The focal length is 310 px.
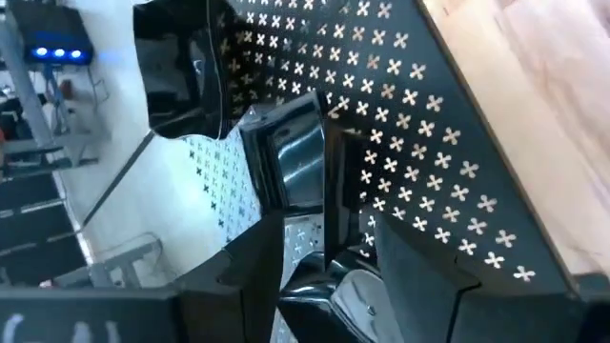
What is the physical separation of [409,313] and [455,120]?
8.4 centimetres

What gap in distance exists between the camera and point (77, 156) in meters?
2.935

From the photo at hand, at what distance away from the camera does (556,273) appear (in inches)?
4.66

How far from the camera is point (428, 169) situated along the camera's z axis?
14.1 centimetres

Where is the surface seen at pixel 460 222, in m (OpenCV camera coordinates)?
(0.068, 0.021, 0.136)

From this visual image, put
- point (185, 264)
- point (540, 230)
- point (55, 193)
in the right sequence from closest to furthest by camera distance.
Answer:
point (540, 230) → point (185, 264) → point (55, 193)

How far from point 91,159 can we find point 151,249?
1253 mm

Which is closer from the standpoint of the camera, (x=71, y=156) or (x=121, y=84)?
(x=121, y=84)

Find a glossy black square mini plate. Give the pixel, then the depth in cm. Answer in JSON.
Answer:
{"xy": [296, 162], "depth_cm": 17.8}

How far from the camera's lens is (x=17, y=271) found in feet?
10.435

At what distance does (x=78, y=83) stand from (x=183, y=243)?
75.51 inches

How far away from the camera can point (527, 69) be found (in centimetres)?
21.7

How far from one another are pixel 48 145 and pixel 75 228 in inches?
60.60

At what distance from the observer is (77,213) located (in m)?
3.740

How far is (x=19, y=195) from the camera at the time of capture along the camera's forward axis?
3350mm

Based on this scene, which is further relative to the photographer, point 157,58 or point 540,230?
point 157,58

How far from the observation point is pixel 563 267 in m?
0.121

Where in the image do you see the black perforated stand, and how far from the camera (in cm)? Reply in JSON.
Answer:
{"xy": [448, 181], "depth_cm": 13.6}

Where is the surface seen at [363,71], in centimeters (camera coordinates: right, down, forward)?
(2.8, -5.1, 15.2)
